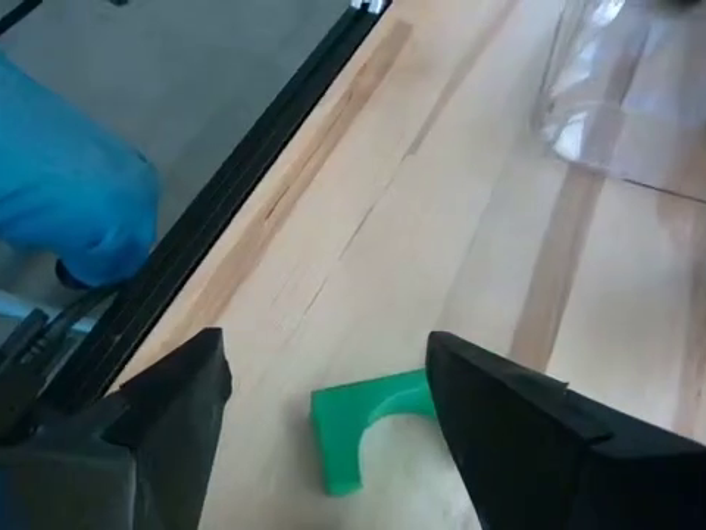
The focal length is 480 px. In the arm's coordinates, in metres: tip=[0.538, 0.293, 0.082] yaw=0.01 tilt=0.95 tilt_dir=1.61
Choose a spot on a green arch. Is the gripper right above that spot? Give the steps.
Green arch: at (366, 424)
Going straight down, the gripper lands at: (324, 418)
Offset right in the image ≈ 0.013 m
Offset up in the image ≈ -0.002 m
Image right, in the arm's axes = (cos(yaw), sin(yaw)) = (cos(0.01), sin(0.01)) = (1.000, 0.010)
Image up, in the arm's axes = (-sin(yaw), cos(yaw)) = (-0.010, 1.000)
Move = offset right × image right + offset up × image up = 0.013 × (1.000, 0.010) + (-0.002) × (-0.010, 1.000) = (0.013, -0.002) m
Target = tip + move = (0.538, 0.293) + (0.013, -0.002) = (0.551, 0.291) m
Length of the move = √(0.013² + (-0.002)²) = 0.013 m
Lined up (within 0.02 m)? 0.013 < 0.02, so yes
